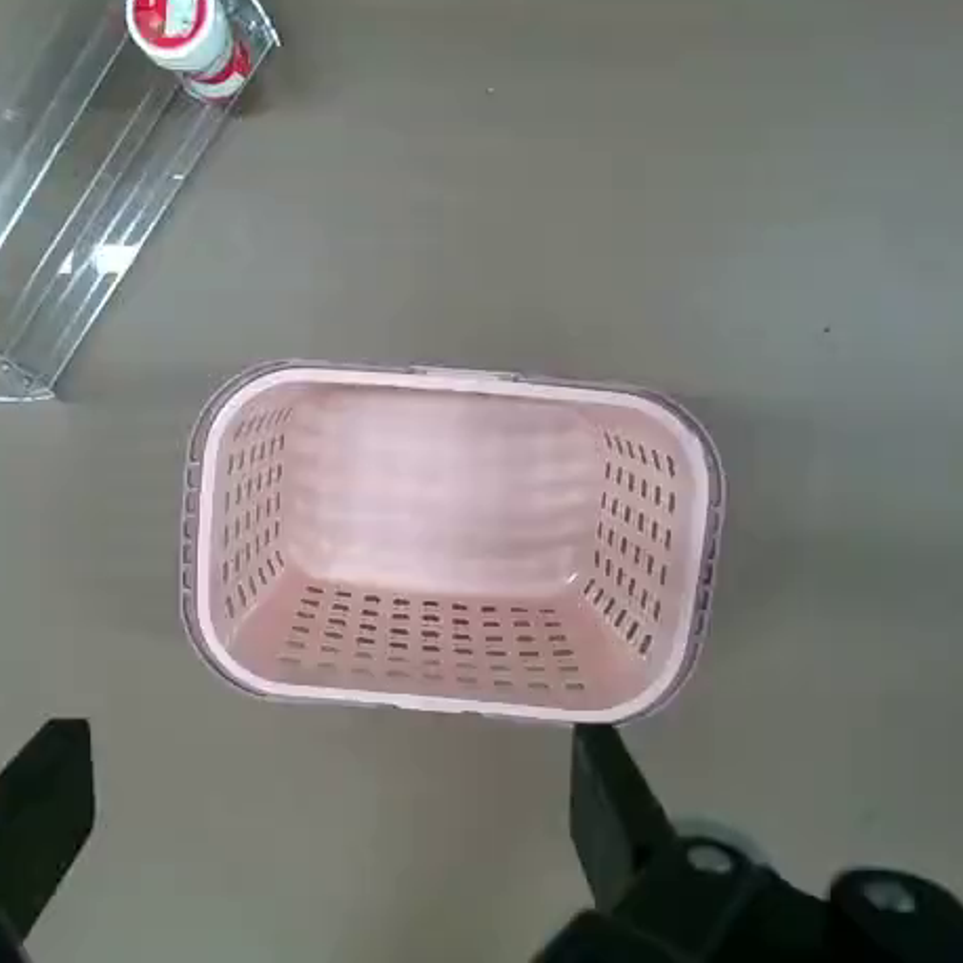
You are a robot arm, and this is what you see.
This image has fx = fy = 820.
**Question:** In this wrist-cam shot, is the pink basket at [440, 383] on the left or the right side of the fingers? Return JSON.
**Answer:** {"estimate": "right"}

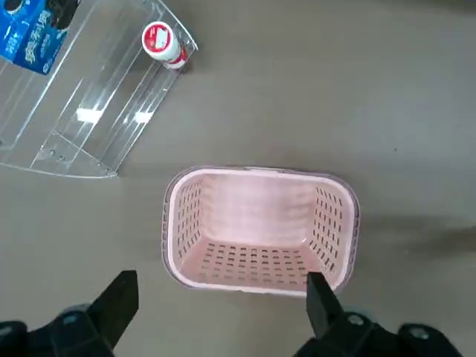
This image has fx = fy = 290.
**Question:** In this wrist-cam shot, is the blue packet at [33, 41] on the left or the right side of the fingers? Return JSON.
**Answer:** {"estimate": "left"}

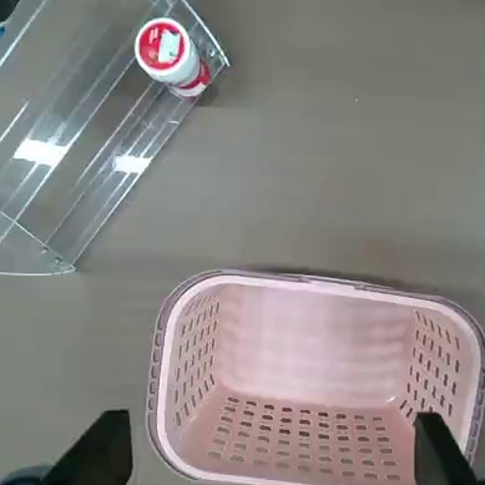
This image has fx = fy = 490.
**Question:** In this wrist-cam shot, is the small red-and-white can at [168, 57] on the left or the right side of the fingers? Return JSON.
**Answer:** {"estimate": "left"}

